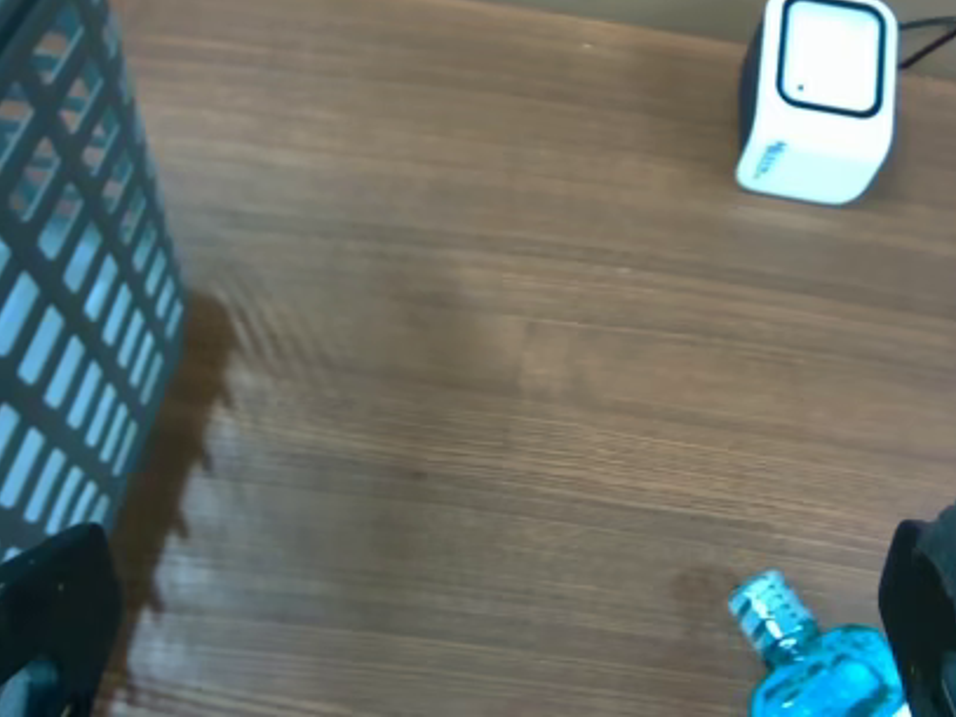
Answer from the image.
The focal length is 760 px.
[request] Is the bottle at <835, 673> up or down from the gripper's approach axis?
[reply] It's down.
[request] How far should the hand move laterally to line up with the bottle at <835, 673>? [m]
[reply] Approximately 0.152 m to the right.
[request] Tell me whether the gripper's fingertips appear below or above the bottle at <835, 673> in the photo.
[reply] The gripper's fingertips appear above the bottle at <835, 673> in the photo.
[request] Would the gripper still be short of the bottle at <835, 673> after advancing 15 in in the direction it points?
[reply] no
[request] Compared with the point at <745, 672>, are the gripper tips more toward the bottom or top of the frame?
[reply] The gripper tips are closer to the top edge than the point at <745, 672>.
